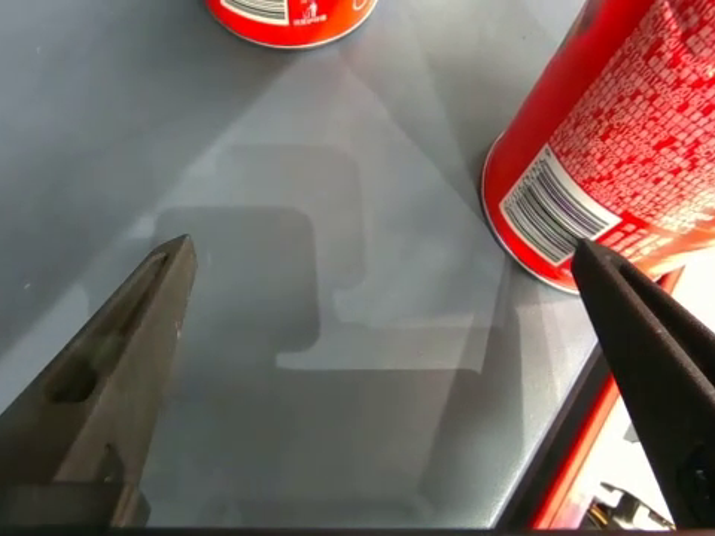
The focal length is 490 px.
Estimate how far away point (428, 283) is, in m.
0.150
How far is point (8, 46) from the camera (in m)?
0.174
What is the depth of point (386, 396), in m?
0.139
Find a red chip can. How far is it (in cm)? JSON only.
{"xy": [267, 24], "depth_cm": 16.6}
